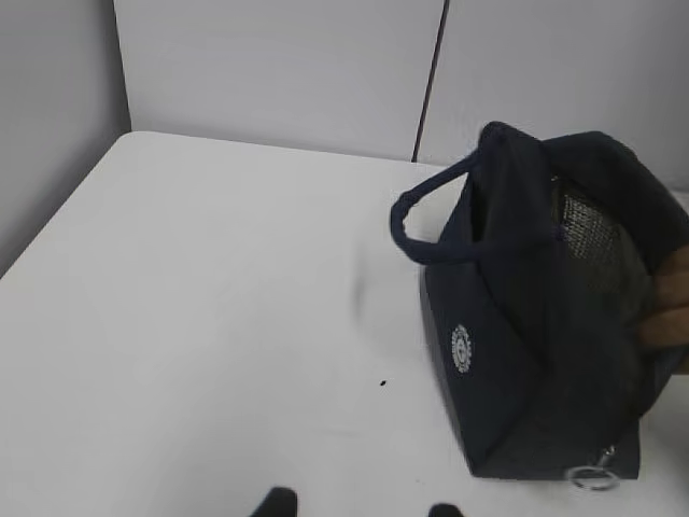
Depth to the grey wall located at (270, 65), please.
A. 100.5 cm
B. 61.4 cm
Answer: B
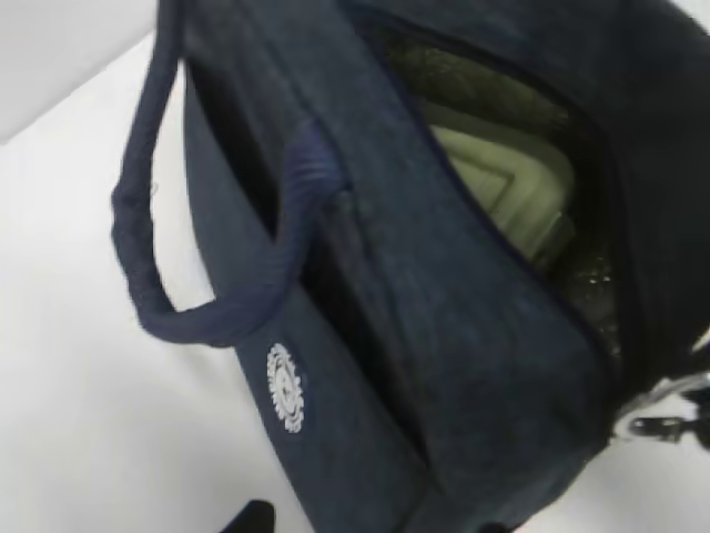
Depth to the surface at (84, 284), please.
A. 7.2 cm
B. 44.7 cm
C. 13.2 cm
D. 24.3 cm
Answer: D
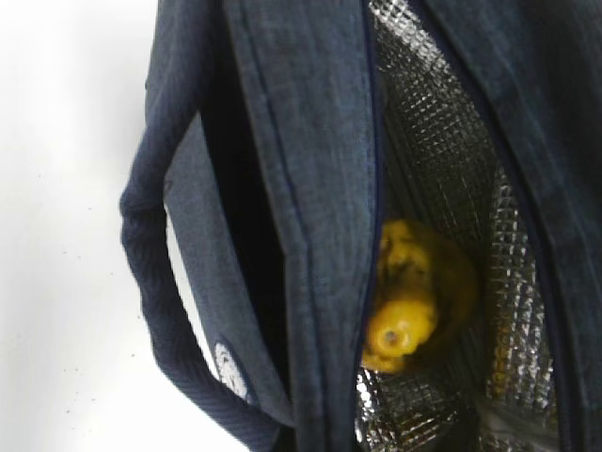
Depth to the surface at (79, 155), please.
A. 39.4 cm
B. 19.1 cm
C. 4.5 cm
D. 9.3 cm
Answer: B
